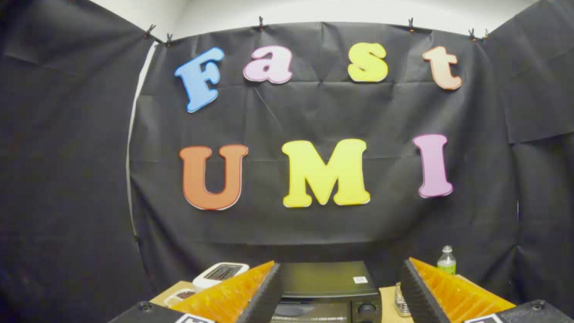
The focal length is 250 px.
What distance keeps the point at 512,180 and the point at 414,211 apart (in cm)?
55.3

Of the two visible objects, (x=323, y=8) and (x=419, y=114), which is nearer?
(x=419, y=114)

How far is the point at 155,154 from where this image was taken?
1.10 meters

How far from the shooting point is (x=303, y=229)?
949mm

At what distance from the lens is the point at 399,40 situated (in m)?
1.13

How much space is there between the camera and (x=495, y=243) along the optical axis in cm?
78.5

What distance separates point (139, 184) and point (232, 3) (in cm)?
148.6

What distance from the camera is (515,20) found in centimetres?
67.7

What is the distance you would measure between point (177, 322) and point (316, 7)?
1.71 m

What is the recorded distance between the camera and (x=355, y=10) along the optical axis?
1251 millimetres

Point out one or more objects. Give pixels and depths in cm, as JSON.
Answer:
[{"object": "dark screen", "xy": [220, 273], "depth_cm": 67.8}, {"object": "small black box-shaped toaster oven", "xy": [324, 306], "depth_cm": 43.8}, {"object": "green cap", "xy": [446, 261], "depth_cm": 57.6}]

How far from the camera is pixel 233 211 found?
1.00 metres

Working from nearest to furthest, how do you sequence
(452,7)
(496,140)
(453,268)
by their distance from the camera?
(453,268) < (496,140) < (452,7)

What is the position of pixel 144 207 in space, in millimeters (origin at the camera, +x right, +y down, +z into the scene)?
(-699, 229, 1046)

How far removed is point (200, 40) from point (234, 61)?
14.10 inches

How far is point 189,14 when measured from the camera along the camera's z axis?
4.942 ft

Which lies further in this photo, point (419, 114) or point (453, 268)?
point (419, 114)

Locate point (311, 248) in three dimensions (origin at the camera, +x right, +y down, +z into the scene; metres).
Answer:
(0.083, 0.382, 0.919)
